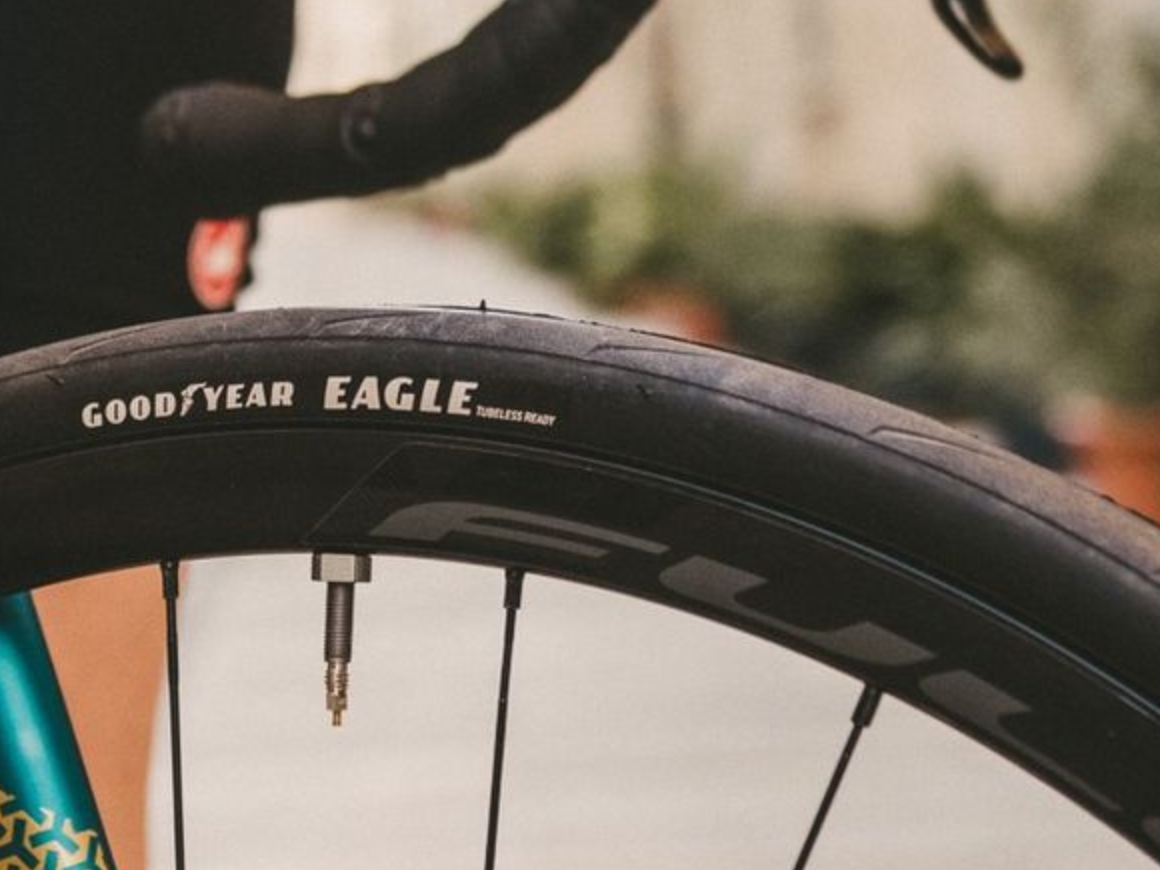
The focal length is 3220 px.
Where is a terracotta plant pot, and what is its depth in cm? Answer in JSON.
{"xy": [1147, 465], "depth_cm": 345.1}
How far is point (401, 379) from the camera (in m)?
0.762
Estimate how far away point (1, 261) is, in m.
1.105
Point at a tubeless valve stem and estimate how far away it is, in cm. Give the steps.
Location: (339, 623)
Opposite edges: (335, 727), (345, 557)
Size in pixels = √((345 − 335)² + (727 − 557)²) = 170 px
Physical size ≈ 4.2 cm
Depth = focal length × physical size ÷ size in pixels = 3220 × 4.2 ÷ 170 = 79.6 cm
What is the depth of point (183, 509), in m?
0.780
